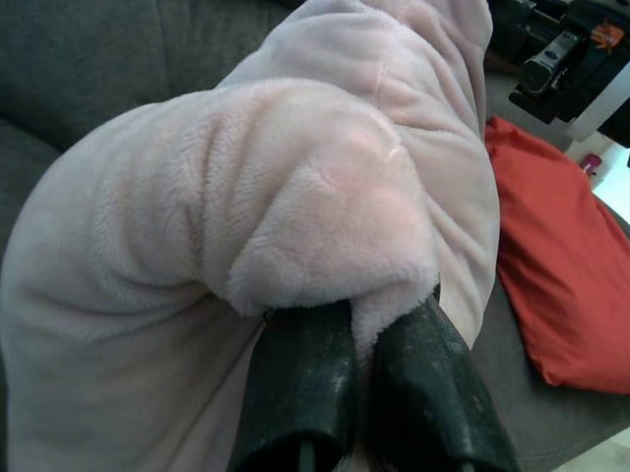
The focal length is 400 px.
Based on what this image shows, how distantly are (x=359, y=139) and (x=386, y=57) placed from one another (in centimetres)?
8.9

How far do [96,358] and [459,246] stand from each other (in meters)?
0.11

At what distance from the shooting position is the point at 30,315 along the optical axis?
9.2 centimetres

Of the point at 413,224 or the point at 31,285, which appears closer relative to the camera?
the point at 413,224

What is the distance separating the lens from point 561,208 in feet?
2.69

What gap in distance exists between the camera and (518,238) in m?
0.73

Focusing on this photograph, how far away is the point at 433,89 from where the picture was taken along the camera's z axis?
147 millimetres

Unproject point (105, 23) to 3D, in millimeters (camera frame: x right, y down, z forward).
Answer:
(-238, -235, 452)

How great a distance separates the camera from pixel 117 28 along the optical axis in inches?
18.10

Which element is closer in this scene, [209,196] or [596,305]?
[209,196]

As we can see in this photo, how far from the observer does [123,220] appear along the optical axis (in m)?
0.07

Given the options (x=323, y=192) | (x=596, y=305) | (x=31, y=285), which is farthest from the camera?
(x=596, y=305)

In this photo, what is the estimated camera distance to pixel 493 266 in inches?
5.52

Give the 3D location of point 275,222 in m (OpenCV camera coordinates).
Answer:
(-0.006, -0.001, 0.060)

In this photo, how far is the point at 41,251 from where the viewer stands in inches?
3.40

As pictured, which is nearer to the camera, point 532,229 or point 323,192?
point 323,192

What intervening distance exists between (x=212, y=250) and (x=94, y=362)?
5.3 centimetres

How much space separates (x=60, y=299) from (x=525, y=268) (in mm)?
753

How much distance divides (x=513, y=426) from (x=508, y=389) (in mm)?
52

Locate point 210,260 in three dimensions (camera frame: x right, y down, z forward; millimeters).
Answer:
(-18, 5, 69)

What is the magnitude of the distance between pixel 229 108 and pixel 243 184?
16mm

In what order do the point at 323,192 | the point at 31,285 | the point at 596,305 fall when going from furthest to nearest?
the point at 596,305
the point at 31,285
the point at 323,192

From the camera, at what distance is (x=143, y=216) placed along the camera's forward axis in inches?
2.84
